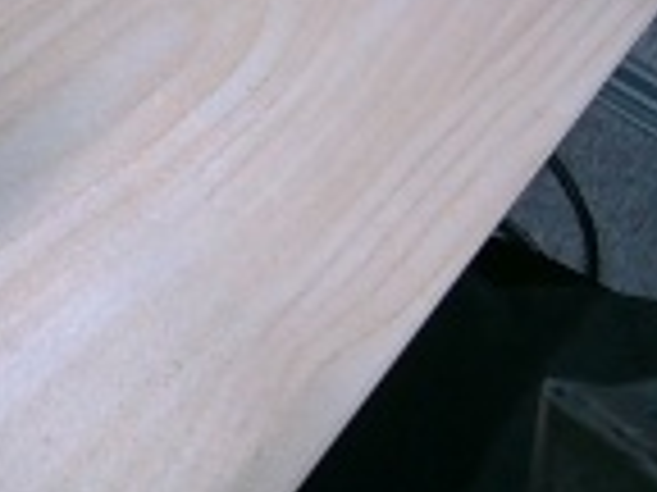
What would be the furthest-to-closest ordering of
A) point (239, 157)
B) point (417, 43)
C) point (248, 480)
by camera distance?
point (417, 43) → point (239, 157) → point (248, 480)

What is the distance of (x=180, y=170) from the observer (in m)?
0.152

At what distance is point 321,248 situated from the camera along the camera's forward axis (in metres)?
0.151

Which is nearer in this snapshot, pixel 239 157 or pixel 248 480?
pixel 248 480

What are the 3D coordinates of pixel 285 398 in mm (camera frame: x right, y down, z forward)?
(-6, 20, 134)

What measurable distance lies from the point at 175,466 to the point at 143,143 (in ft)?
0.177

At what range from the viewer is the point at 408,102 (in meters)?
0.176

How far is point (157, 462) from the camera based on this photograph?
0.122m

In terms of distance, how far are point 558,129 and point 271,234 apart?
0.058m

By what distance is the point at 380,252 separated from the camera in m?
0.155

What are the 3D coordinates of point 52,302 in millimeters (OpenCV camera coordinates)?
(-37, 7, 131)

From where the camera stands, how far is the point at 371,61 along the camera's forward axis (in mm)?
179

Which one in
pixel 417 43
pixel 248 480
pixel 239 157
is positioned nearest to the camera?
pixel 248 480

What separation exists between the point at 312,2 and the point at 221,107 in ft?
0.108

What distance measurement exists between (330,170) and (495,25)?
0.051 m

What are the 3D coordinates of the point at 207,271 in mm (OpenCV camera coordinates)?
(-17, 4, 143)

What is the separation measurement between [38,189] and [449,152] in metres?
0.067

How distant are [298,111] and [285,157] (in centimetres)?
1.0

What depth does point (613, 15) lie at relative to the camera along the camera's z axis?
20.6 centimetres

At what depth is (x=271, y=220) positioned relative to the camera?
152 mm

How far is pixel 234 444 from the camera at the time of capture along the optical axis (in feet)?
0.418

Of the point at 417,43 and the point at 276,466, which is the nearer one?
the point at 276,466
